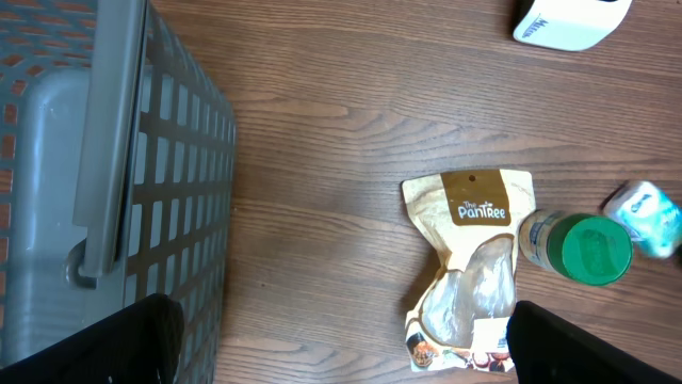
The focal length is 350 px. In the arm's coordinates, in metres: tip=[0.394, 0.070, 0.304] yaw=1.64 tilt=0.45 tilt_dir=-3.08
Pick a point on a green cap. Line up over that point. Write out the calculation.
Green cap: at (588, 241)
Spot straight below the gripper: (341, 219)
Gap right in the picture ≈ 0.232 m
Gap up in the picture ≈ -0.011 m
Picture right, in the arm's axes = (cos(yaw), sin(yaw)) = (cos(1.64), sin(1.64)) = (-0.069, 0.998)
Picture up, in the arm's axes = (-sin(yaw), cos(yaw)) = (-0.998, -0.069)
Move = gap right * picture right + gap up * picture up = 0.232 * (-0.069, 0.998) + (-0.011) * (-0.998, -0.069) = (-0.005, 0.232) m
New position = tip + move = (0.394, 0.070) + (-0.005, 0.232) = (0.389, 0.302) m
Distance to move = sqrt((-0.005)^2 + 0.232^2) = 0.232 m
Lined up already (within 0.02 m)? 0.232 >= 0.02, so no
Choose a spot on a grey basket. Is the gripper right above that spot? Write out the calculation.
Grey basket: at (119, 138)
Spot straight below the gripper: (341, 219)
Gap right in the picture ≈ -0.082 m
Gap up in the picture ≈ 0.054 m
Picture right, in the arm's axes = (cos(yaw), sin(yaw)) = (cos(1.64), sin(1.64)) = (-0.069, 0.998)
Picture up, in the arm's axes = (-sin(yaw), cos(yaw)) = (-0.998, -0.069)
Move = gap right * picture right + gap up * picture up = -0.082 * (-0.069, 0.998) + 0.054 * (-0.998, -0.069) = (-0.048, -0.086) m
New position = tip + move = (0.394, 0.070) + (-0.048, -0.086) = (0.346, -0.016) m
Distance to move = sqrt((-0.048)^2 + (-0.086)^2) = 0.098 m
Lined up (within 0.02 m)? 0.098 >= 0.02, so no
